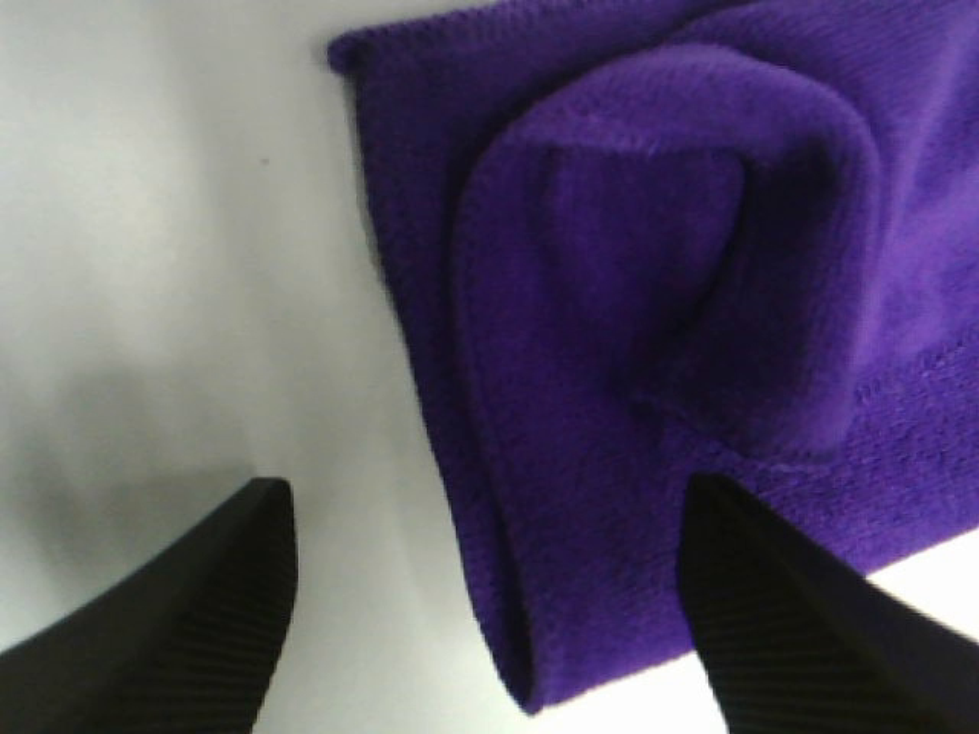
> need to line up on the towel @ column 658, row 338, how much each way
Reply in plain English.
The move is 3.2 cm right and 2.3 cm up.
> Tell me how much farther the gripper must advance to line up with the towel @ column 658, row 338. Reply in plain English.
Looks like 2.6 cm.
